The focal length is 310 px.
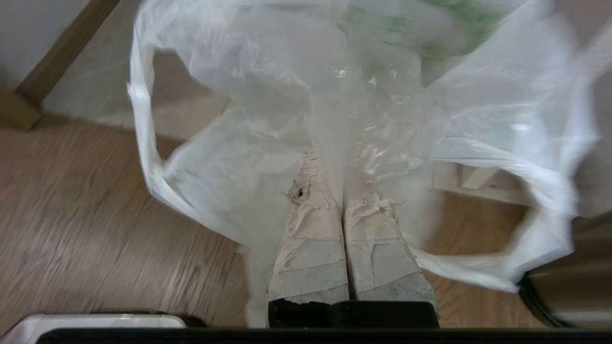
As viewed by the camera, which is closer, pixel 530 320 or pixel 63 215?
pixel 530 320

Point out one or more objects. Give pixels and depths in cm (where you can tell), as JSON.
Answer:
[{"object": "steel bin", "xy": [569, 282], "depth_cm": 51.3}, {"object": "trash bag", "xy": [373, 120]}]

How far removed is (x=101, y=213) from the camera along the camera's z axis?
781mm

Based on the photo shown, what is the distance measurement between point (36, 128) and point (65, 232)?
1.258 ft

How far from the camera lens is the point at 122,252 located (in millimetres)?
731

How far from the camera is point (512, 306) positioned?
2.054 feet

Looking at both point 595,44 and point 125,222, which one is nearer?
point 595,44

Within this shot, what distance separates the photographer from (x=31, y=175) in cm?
84.6

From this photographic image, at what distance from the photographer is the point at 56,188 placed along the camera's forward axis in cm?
82.1

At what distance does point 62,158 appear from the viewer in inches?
34.01

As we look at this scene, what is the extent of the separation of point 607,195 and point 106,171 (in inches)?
49.79

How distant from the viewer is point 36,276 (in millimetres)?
719

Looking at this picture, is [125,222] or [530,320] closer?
[530,320]

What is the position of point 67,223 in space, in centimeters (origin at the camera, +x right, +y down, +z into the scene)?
(-60.4, 13.2, 77.4)

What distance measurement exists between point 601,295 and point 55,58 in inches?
58.03

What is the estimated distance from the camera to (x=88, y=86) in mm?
977

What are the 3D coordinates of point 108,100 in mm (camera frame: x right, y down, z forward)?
(-609, -222, 947)

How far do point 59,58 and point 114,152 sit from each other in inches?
17.21
